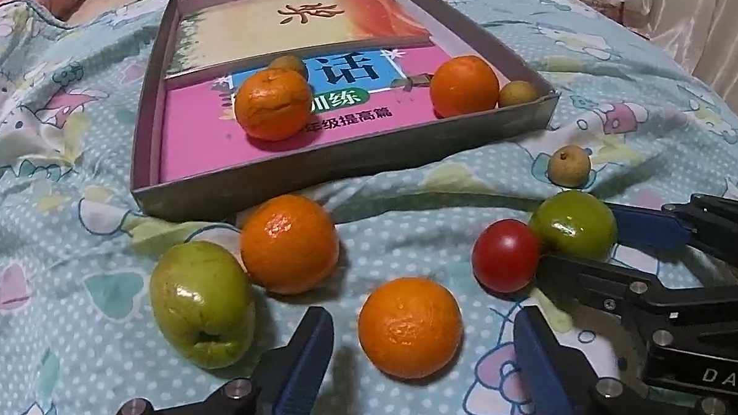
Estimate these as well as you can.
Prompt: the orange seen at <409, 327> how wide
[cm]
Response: About 3.7 cm

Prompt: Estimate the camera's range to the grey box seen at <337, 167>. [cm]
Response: About 15.9 cm

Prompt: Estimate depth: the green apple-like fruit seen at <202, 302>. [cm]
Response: About 10.3 cm

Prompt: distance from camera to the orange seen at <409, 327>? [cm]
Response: About 12.2 cm

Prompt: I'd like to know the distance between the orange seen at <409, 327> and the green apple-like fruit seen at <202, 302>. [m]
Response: About 0.069 m

